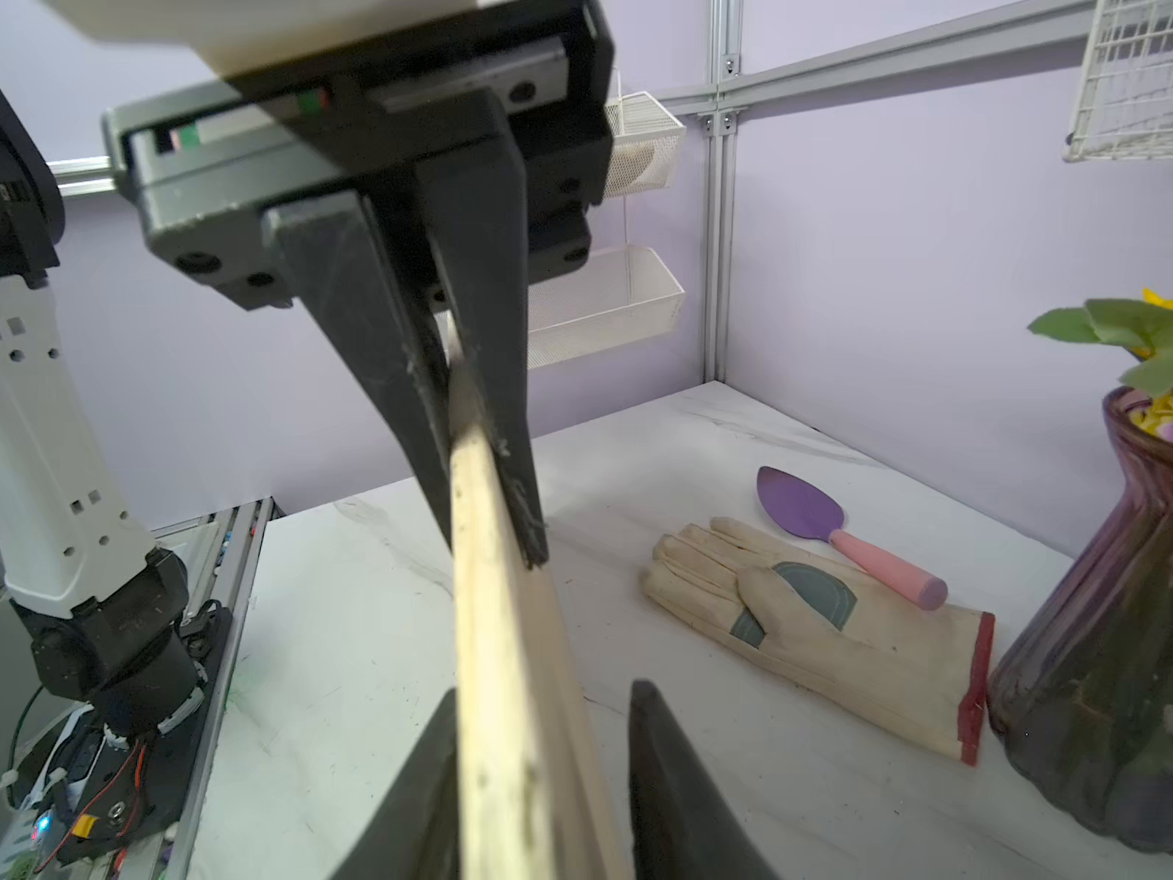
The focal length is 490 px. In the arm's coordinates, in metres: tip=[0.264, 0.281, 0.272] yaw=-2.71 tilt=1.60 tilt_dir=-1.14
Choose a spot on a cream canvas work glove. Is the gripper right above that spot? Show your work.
Cream canvas work glove: pixel (795, 609)
Where the gripper would land: (547, 711)
Offset right in the image: about 0.180 m
Offset up in the image: about 0.241 m
Image right, in the arm's axes = (cos(yaw), sin(yaw)) = (cos(-2.71), sin(-2.71)) = (-0.908, -0.418)
Image up, in the arm's axes = (-sin(yaw), cos(yaw)) = (0.418, -0.908)
Move = offset right * image right + offset up * image up = 0.180 * (-0.908, -0.418) + 0.241 * (0.418, -0.908) = (-0.063, -0.294) m
New position = tip + move = (0.264, 0.281) + (-0.063, -0.294) = (0.201, -0.013) m
Length of the move = sqrt((-0.063)^2 + (-0.294)^2) = 0.301 m
Lined up (within 0.02 m)? 0.301 >= 0.02, so no
